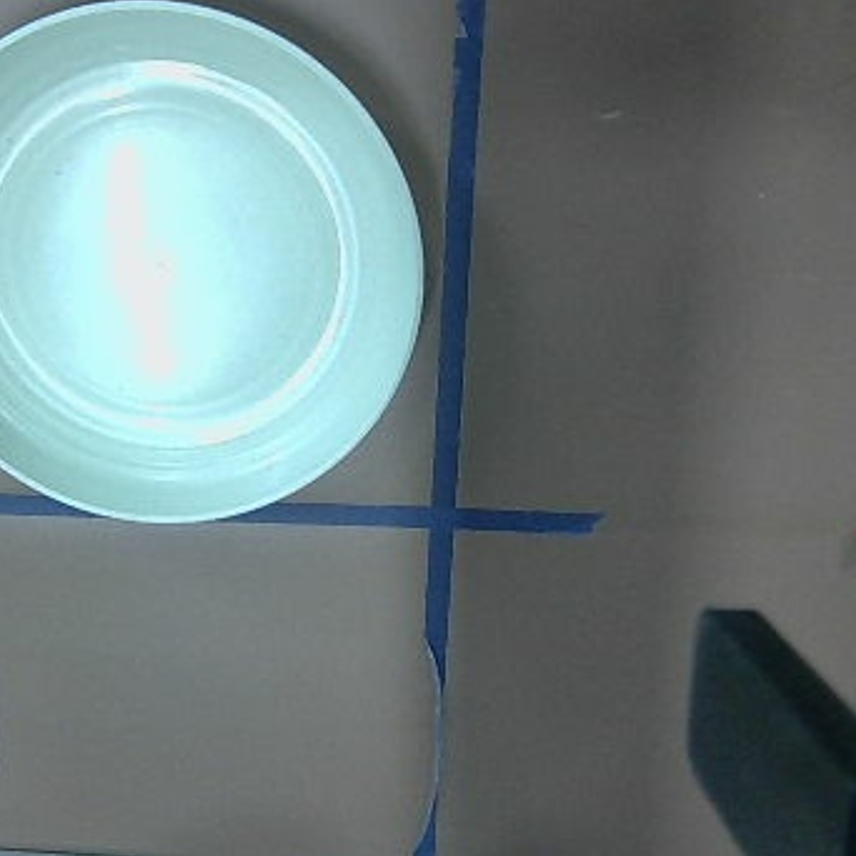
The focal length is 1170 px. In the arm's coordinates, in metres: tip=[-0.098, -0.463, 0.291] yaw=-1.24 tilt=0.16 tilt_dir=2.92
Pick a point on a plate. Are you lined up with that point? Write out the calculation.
Plate: at (153, 251)
Spot straight below the gripper: (366, 206)
Error right in the image ≈ -0.080 m
Error up in the image ≈ -0.019 m
Image right, in the arm's axes = (cos(yaw), sin(yaw)) = (cos(-1.24), sin(-1.24)) = (0.325, -0.946)
Image up, in the arm's axes = (-sin(yaw), cos(yaw)) = (0.946, 0.325)
Move = error right × image right + error up × image up = -0.080 × (0.325, -0.946) + (-0.019) × (0.946, 0.325) = (-0.044, 0.070) m
Goal = tip + move = (-0.098, -0.463) + (-0.044, 0.070) = (-0.142, -0.393) m
Length of the move = √((-0.044)² + 0.070²) = 0.083 m
Lined up (within 0.02 m)? 0.083 ≥ 0.02, so no
